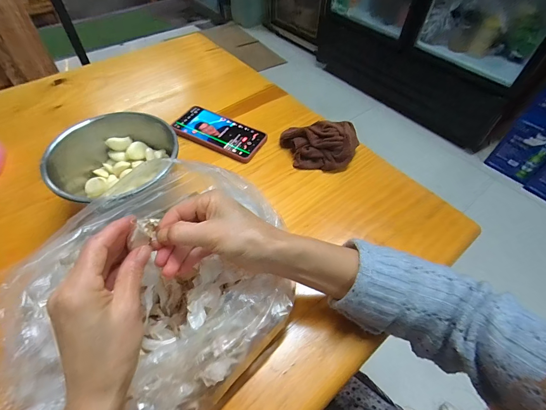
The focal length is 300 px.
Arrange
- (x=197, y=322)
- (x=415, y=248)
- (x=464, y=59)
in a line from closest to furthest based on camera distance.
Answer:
(x=197, y=322) < (x=415, y=248) < (x=464, y=59)

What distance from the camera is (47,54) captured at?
101.1cm

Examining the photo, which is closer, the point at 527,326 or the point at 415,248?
the point at 527,326

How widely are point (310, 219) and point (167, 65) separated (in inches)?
19.24

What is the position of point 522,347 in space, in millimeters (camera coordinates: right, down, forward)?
(191, 109, 227)

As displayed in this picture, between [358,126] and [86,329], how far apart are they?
2311 millimetres

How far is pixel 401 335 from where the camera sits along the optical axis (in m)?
0.316

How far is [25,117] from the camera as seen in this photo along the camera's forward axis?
0.541 metres

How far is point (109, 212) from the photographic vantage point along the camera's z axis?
313mm

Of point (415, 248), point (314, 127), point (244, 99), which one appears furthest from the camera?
point (244, 99)

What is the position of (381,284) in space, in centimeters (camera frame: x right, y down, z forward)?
(10.5, 7.6, 28.5)

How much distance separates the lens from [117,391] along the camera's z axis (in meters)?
0.211

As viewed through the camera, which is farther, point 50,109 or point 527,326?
point 50,109

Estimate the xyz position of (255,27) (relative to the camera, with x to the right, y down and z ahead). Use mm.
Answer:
(-139, -1394, 2331)

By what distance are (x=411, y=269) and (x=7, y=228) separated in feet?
1.711

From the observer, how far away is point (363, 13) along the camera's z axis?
5.799 ft

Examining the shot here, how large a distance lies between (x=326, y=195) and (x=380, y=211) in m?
0.084

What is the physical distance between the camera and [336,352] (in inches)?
12.54

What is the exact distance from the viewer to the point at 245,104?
0.581 metres

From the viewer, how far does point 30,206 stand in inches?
17.13

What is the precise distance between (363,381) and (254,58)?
2160 mm

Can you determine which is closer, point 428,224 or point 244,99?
point 428,224

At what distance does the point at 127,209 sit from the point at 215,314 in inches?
5.83
